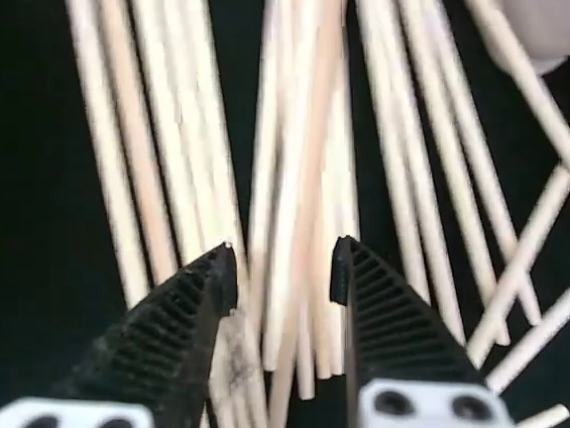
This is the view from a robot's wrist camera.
The distance between the lens and point 544,133 is 170mm.
The distance from the camera to point 104,265 is 135mm.
A string stretched from point 104,265 to point 236,233 would measure 40mm.
The camera sees point 307,296 at a depth of 150mm.
